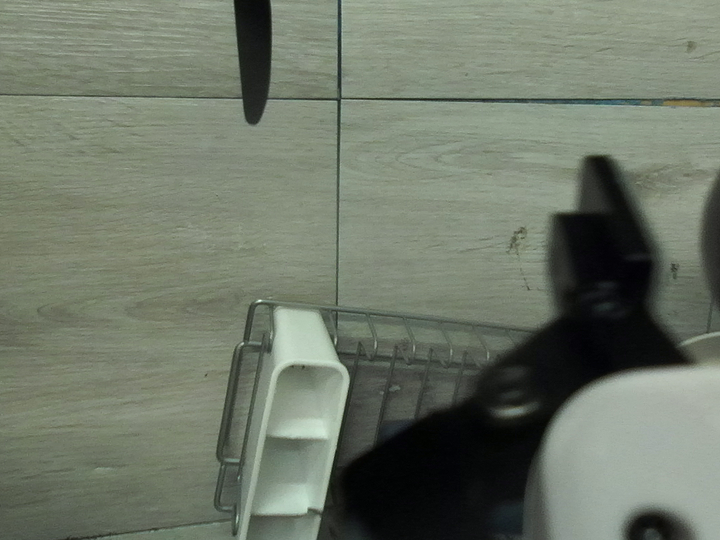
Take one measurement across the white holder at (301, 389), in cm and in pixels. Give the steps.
Real size: about 4.9 cm
Edges: (250, 433), (335, 447)
Size in the image = sqrt((335 - 250)^2 + (447 - 433)^2) = 86 px
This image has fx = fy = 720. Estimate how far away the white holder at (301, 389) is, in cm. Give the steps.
Distance from the camera = focal length * real size / size in the image = 720 * 4.9 / 86 = 41.0 cm
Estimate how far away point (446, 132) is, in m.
0.496
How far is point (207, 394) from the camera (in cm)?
49.6
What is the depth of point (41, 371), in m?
0.465
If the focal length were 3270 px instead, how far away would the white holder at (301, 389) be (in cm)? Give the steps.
Distance from the camera = focal length * real size / size in the image = 3270 * 4.9 / 86 = 186.3 cm
